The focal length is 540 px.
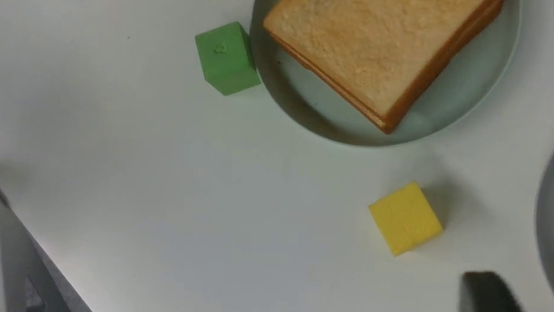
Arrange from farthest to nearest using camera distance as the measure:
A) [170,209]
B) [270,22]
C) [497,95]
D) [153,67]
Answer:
[153,67], [170,209], [270,22], [497,95]

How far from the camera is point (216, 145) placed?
0.42 meters

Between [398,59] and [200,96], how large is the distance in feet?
0.54

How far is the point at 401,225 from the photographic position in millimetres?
325

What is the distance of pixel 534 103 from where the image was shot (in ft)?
1.15

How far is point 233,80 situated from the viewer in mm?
399

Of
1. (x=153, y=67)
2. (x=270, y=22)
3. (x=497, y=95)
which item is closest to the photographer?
(x=497, y=95)

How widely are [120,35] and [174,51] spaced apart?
0.05 m

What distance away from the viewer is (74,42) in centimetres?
47.6

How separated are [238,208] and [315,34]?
0.14 m

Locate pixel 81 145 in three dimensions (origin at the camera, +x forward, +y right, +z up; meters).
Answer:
(0.453, -0.155, 0.008)

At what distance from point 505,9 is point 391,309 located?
21.7 cm

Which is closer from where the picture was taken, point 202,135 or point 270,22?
point 270,22

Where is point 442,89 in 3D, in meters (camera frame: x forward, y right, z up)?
(0.369, 0.115, 0.047)

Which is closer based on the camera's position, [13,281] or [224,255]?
[224,255]

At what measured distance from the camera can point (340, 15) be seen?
0.36 meters

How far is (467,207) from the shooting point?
348 millimetres

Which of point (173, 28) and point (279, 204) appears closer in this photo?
point (279, 204)

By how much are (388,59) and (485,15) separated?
7.7cm

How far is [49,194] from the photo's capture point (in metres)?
0.45

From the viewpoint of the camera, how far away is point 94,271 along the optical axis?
16.73 inches

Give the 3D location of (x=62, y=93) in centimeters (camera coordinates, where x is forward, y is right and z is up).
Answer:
(46.9, -17.5, 5.0)

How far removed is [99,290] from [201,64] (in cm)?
18.9
